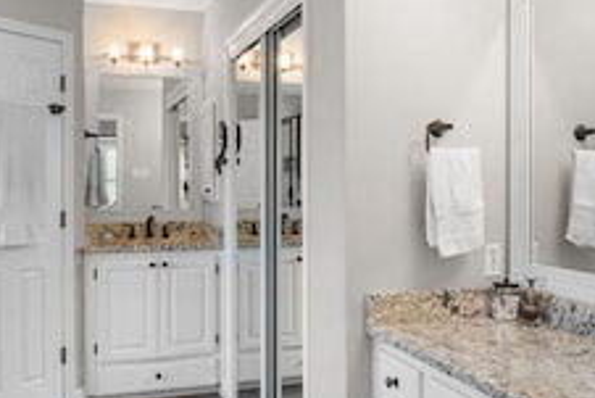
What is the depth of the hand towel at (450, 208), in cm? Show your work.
Edge pixels: (452, 145), (451, 258)
Actual size ~ 37.1 cm
Size in the image = sqrt((452 - 451)**2 + (258 - 145)**2) = 113 px
Focal length ~ 650 px
Distance = focal length * actual size / size in the image = 650 * 37.1 / 113 = 213.4 cm
